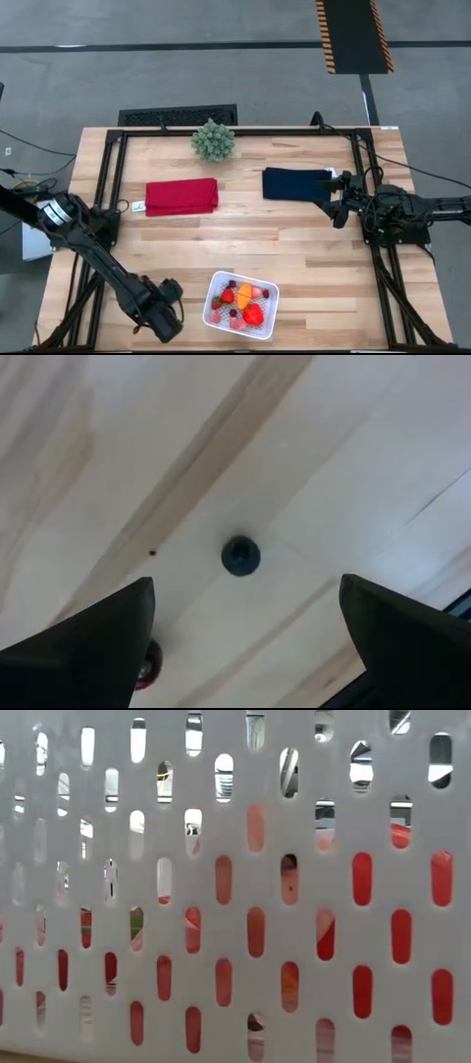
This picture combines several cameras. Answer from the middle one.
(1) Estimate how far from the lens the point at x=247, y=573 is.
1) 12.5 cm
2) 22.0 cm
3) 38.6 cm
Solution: 1)
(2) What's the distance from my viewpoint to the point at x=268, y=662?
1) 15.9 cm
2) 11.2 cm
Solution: 1)
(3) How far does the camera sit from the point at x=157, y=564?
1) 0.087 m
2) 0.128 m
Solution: 2)
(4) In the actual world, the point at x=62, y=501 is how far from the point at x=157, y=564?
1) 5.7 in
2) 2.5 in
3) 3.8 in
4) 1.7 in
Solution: 4)
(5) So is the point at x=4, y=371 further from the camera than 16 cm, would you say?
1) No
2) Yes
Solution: 1)
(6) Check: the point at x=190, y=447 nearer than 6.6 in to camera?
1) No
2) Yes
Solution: 2)
